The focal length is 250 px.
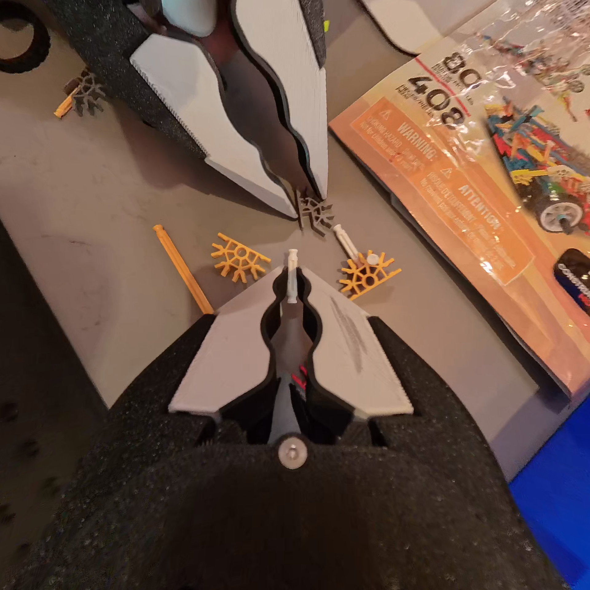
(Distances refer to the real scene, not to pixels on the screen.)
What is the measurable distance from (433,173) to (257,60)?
0.405 feet

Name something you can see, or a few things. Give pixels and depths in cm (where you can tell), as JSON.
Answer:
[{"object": "short white plastic rod", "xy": [292, 277]}, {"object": "loose yellow fan connector", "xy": [239, 258], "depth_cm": 15.9}, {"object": "long yellow rod", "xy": [182, 268], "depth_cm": 15.4}, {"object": "grey tabletop", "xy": [96, 198], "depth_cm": 16.0}, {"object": "orange printed bag", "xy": [463, 178], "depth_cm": 16.3}]

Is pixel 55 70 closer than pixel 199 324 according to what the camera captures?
No

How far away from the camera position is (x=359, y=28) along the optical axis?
18.6 centimetres

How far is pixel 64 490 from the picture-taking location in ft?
0.412

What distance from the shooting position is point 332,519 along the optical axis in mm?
43

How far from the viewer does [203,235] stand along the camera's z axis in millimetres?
163

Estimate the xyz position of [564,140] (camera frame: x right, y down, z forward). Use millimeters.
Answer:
(198, -114, 182)

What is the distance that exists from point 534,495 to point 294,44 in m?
0.267

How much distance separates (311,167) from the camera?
0.137m

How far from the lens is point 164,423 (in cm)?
6.0

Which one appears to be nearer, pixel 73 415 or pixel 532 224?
pixel 73 415

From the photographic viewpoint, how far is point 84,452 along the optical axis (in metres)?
0.132

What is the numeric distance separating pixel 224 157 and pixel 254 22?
50 millimetres

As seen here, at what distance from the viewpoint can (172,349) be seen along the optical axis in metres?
0.081

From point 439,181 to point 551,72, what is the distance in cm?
14.0

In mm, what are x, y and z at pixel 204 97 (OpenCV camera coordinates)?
(-39, -85, 107)

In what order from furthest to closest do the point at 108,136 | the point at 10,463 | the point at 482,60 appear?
1. the point at 482,60
2. the point at 108,136
3. the point at 10,463
